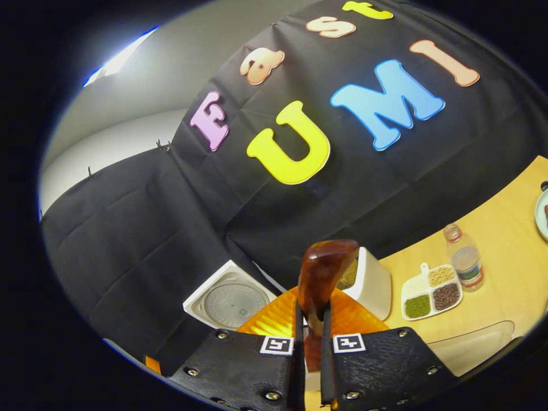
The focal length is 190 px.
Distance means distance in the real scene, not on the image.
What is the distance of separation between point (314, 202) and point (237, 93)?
2.370 feet

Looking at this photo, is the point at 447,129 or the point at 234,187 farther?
the point at 234,187

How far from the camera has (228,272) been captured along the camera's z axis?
461 millimetres

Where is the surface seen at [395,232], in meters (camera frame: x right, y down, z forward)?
(0.505, 0.131, 0.632)

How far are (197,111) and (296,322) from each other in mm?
1192

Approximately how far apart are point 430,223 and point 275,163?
28.13 inches

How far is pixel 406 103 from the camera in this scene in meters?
0.408

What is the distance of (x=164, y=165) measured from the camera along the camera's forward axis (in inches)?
51.88

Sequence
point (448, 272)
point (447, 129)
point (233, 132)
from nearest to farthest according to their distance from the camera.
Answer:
point (448, 272)
point (447, 129)
point (233, 132)

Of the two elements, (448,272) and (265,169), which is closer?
(448,272)

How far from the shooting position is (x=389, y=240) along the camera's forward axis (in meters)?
0.658

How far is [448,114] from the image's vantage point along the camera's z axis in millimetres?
324

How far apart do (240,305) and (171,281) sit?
75.8 centimetres

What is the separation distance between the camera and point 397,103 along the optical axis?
1.401 feet

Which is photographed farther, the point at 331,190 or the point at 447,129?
the point at 331,190

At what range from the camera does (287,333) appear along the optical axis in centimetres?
7.2

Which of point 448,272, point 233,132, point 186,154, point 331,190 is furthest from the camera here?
point 186,154

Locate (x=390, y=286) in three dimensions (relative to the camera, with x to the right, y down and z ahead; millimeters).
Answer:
(335, 281, 409)

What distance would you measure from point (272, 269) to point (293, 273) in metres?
0.154

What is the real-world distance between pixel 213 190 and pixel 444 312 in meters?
1.218

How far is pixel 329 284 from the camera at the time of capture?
8.1 centimetres

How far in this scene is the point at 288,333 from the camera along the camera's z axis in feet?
0.233

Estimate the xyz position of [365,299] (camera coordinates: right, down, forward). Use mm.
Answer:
(191, 241, 317)
